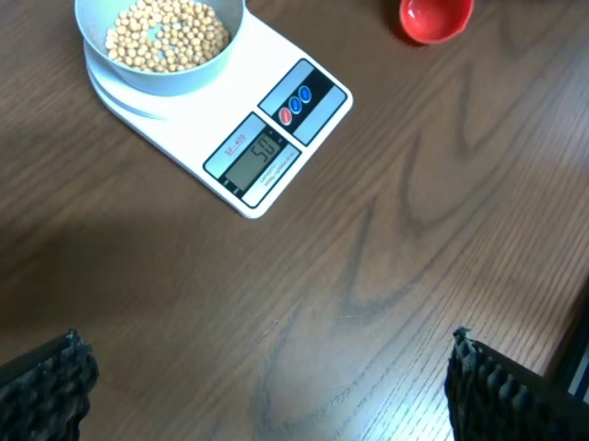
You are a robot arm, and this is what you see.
From the camera's viewpoint, the closer of pixel (307, 208) and pixel (48, 418) is pixel (48, 418).
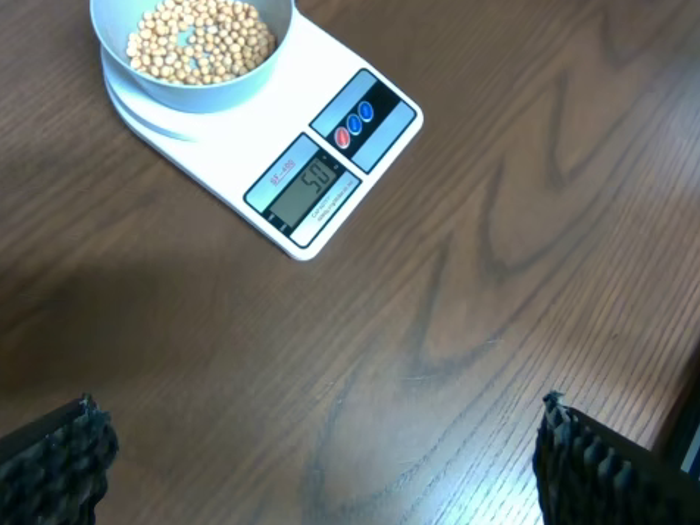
From the camera's viewpoint, the closer of pixel (640, 161) and pixel (175, 296) is pixel (175, 296).
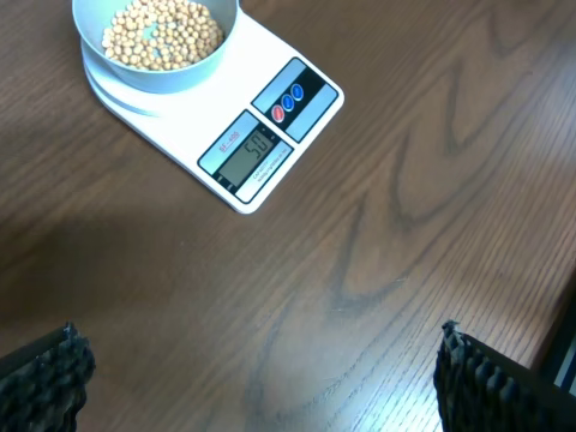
From the camera's viewpoint, the closer of pixel (299, 108) and pixel (39, 271) is pixel (39, 271).
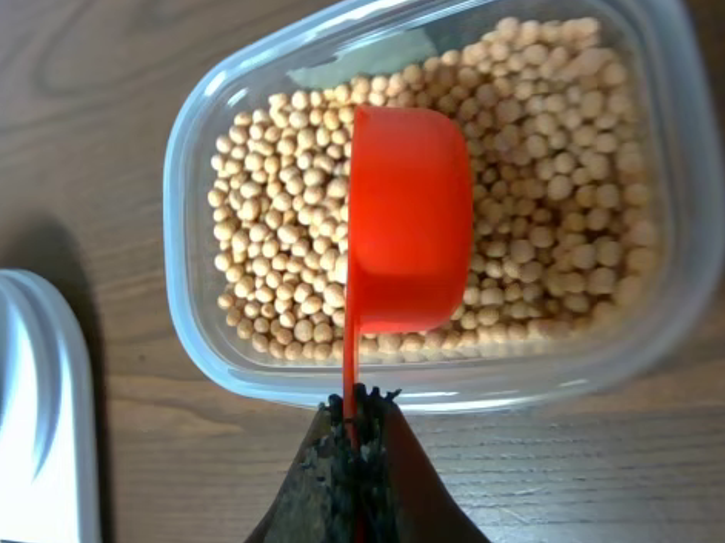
From the camera's viewpoint, the closer of pixel (513, 394) and pixel (203, 411) is pixel (513, 394).
